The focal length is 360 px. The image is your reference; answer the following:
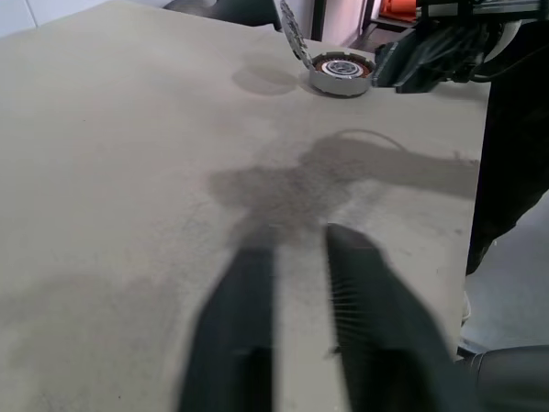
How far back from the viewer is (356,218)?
1.021ft

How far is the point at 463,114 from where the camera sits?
1.482ft

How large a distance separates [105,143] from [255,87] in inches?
8.06

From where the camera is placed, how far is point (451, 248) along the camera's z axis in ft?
0.959

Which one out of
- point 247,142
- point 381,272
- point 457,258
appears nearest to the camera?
point 381,272

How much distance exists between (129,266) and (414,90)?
0.226 metres

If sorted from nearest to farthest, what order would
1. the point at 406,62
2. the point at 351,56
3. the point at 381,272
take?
the point at 381,272 → the point at 406,62 → the point at 351,56

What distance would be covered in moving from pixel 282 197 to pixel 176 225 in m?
0.095

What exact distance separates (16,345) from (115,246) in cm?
8.8

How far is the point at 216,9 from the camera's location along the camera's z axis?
0.892m

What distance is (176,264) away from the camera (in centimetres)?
26.8

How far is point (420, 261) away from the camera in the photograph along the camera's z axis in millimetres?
282

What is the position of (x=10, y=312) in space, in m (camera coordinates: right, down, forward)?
(-0.175, 0.071, 0.235)

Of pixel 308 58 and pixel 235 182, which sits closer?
pixel 235 182

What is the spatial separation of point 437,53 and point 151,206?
0.794 ft

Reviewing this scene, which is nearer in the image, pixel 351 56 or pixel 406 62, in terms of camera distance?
pixel 406 62

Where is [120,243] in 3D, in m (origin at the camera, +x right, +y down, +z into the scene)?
(-0.120, 0.029, 0.280)

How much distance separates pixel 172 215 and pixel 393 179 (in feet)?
0.685

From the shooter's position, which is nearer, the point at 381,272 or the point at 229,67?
the point at 381,272

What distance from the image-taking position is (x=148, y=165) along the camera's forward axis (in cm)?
35.0

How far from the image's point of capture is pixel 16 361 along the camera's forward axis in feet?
0.699

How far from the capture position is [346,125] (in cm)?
41.7

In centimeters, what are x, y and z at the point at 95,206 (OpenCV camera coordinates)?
(-15.4, 0.0, 30.8)
